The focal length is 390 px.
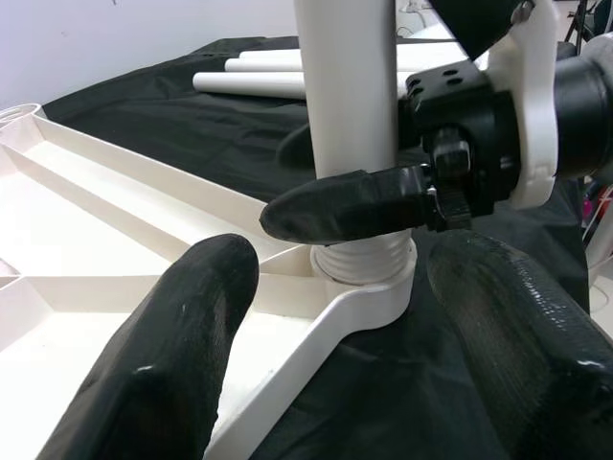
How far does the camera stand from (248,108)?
0.420 m

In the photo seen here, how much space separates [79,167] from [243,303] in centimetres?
32.1

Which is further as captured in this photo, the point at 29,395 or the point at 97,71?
the point at 97,71

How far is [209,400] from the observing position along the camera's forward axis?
7.0cm

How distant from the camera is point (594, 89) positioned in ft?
0.410

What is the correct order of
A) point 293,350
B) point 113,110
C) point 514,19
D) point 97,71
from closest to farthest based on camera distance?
point 514,19, point 293,350, point 113,110, point 97,71

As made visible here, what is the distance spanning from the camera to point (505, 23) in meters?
0.107

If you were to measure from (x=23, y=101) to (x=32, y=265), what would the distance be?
1.207ft

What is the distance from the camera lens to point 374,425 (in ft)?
0.511

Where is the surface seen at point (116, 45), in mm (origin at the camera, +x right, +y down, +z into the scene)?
(-298, -276, 579)

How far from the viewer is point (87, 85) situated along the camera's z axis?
55.7 cm

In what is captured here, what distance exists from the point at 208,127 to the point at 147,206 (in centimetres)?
13.5

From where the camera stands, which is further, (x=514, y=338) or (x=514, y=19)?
(x=514, y=19)

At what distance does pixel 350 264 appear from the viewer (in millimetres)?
164

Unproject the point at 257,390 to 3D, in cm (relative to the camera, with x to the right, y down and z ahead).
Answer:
(-2.0, 5.8, 13.6)

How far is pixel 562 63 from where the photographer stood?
0.133 metres

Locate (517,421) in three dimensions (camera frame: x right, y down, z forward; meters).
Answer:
(0.034, 0.032, 0.063)

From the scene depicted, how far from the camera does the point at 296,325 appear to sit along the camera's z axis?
7.46 inches

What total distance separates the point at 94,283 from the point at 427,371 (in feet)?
0.567

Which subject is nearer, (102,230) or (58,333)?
(58,333)

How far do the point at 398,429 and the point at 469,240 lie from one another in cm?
10.5

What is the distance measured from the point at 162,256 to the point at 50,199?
143 mm

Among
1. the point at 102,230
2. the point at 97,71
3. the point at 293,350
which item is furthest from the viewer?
the point at 97,71
